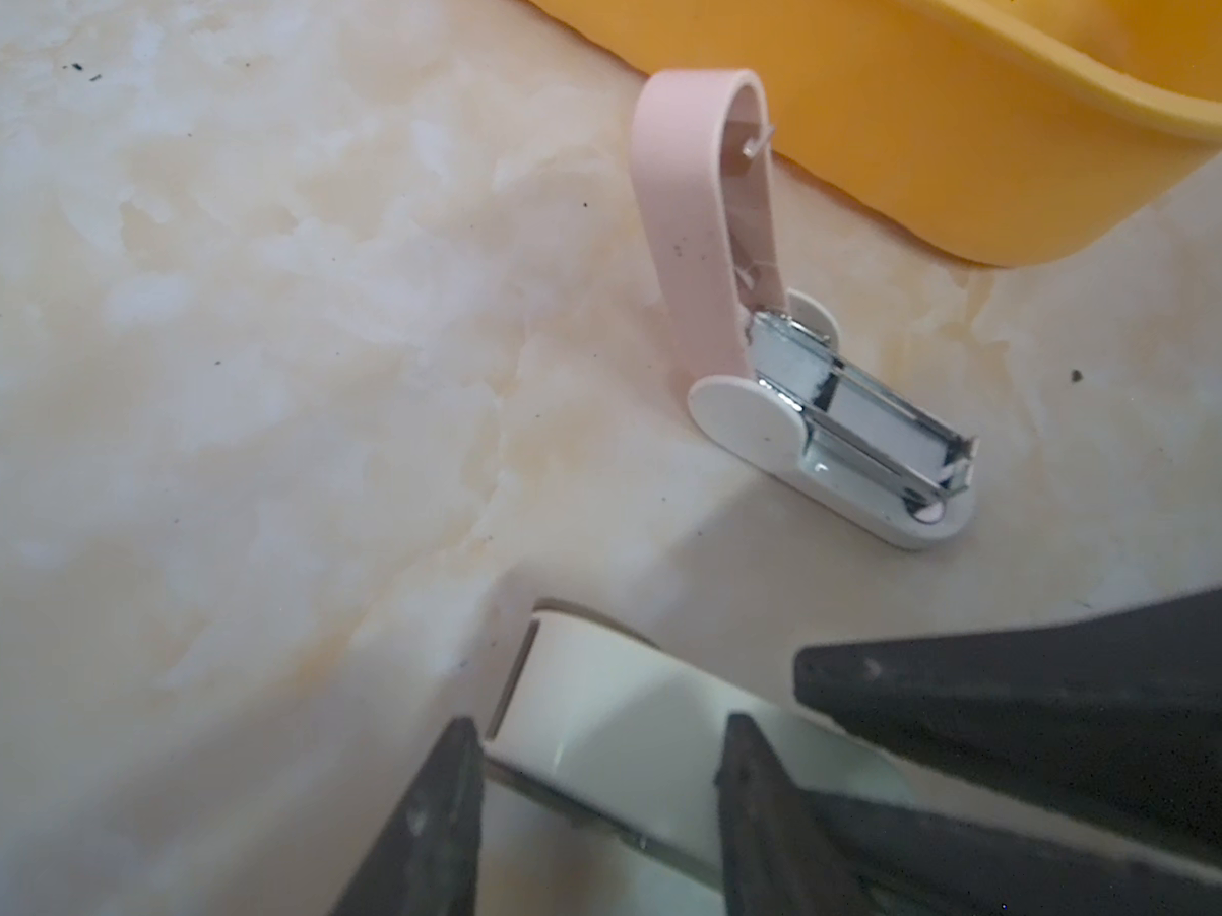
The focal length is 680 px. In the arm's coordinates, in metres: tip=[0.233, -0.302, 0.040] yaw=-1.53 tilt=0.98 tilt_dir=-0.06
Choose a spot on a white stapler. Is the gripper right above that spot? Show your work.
White stapler: pixel (596, 697)
Spot straight below the gripper: (584, 759)
Offset right in the image ≈ 0.002 m
Offset up in the image ≈ 0.008 m
Image right, in the arm's axes = (cos(yaw), sin(yaw)) = (cos(-1.53), sin(-1.53)) = (0.041, -0.999)
Image up, in the arm's axes = (-sin(yaw), cos(yaw)) = (0.999, 0.041)
Move = offset right × image right + offset up × image up = 0.002 × (0.041, -0.999) + 0.008 × (0.999, 0.041) = (0.008, -0.002) m
Goal = tip + move = (0.233, -0.302) + (0.008, -0.002) = (0.241, -0.304) m
Length of the move = √(0.008² + (-0.002)²) = 0.008 m
Lined up (within 0.02 m)? 0.008 < 0.02, so yes
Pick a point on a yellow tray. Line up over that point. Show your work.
Yellow tray: pixel (807, 21)
Spot straight below the gripper: (584, 759)
Offset right in the image ≈ 0.049 m
Offset up in the image ≈ 0.137 m
Image right, in the arm's axes = (cos(yaw), sin(yaw)) = (cos(-1.53), sin(-1.53)) = (0.041, -0.999)
Image up, in the arm's axes = (-sin(yaw), cos(yaw)) = (0.999, 0.041)
Move = offset right × image right + offset up × image up = 0.049 × (0.041, -0.999) + 0.137 × (0.999, 0.041) = (0.139, -0.043) m
Goal = tip + move = (0.233, -0.302) + (0.139, -0.043) = (0.372, -0.345) m
Length of the move = √(0.139² + (-0.043)²) = 0.145 m
Lined up already (within 0.02 m)? 0.145 ≥ 0.02, so no
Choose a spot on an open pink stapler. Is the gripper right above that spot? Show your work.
Open pink stapler: pixel (700, 209)
Spot straight below the gripper: (584, 759)
Offset right in the image ≈ 0.015 m
Offset up in the image ≈ 0.071 m
Image right, in the arm's axes = (cos(yaw), sin(yaw)) = (cos(-1.53), sin(-1.53)) = (0.041, -0.999)
Image up, in the arm's axes = (-sin(yaw), cos(yaw)) = (0.999, 0.041)
Move = offset right × image right + offset up × image up = 0.015 × (0.041, -0.999) + 0.071 × (0.999, 0.041) = (0.072, -0.012) m
Goal = tip + move = (0.233, -0.302) + (0.072, -0.012) = (0.305, -0.314) m
Length of the move = √(0.072² + (-0.012)²) = 0.073 m
Lined up (within 0.02 m)? 0.073 ≥ 0.02, so no
